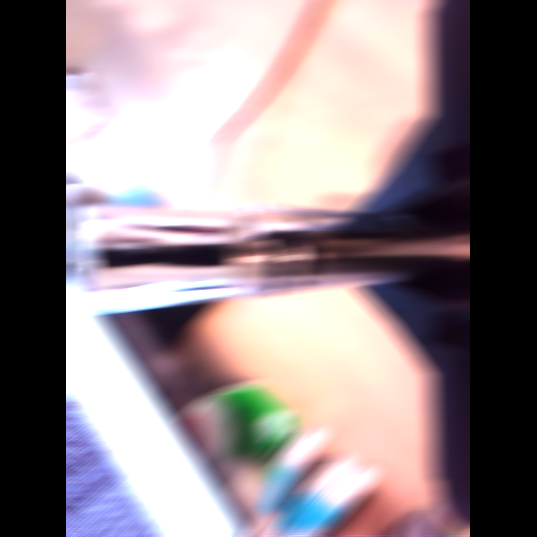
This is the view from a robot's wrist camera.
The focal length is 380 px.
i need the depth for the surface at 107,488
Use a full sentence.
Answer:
The camera is separated from the surface at 107,488 by 11.5 in.
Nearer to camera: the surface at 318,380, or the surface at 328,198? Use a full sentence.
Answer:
Depth-wise, of the surface at 318,380 and the surface at 328,198, the nearer is the surface at 328,198.
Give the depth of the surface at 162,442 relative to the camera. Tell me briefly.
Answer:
The surface at 162,442 sits 13.1 in from the camera.
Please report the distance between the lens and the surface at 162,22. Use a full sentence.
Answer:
The photo places the surface at 162,22 at a depth of 13.2 in.
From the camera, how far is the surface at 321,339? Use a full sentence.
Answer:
The distance between the camera and the surface at 321,339 comes out to 13.5 in.
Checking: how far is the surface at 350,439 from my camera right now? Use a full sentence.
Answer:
From the viewpoint of this photo, the surface at 350,439 is 14.1 in away.
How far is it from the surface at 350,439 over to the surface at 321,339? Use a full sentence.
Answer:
From the surface at 350,439 to the surface at 321,339 it is 4.0 in.
